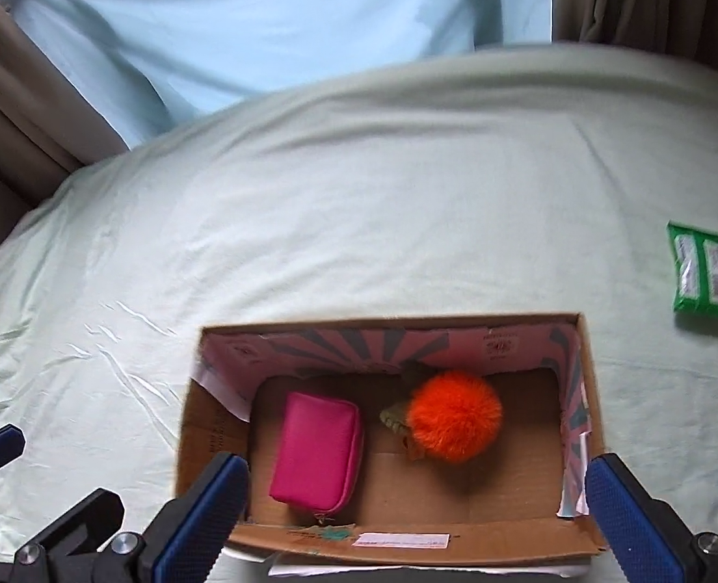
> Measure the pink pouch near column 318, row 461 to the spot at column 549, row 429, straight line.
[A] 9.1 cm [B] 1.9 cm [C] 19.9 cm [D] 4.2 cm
C
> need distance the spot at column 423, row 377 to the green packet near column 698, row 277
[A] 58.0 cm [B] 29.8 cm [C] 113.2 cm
B
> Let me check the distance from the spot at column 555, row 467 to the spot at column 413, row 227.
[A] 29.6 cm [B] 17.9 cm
A
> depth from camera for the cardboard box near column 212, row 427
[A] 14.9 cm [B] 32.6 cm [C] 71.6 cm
B
